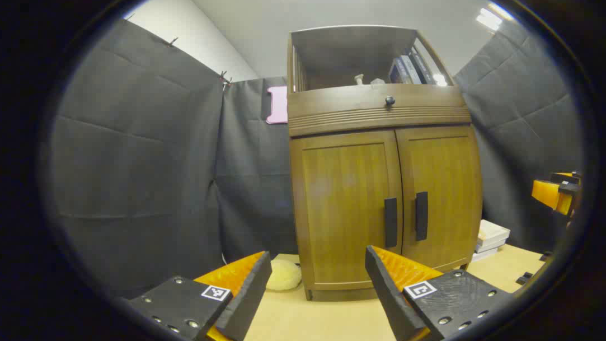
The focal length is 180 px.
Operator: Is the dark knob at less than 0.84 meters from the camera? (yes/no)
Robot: Yes
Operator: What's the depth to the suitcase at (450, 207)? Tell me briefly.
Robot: I can't find the suitcase in this picture.
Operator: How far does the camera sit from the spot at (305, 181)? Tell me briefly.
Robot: The depth is 0.377 meters.
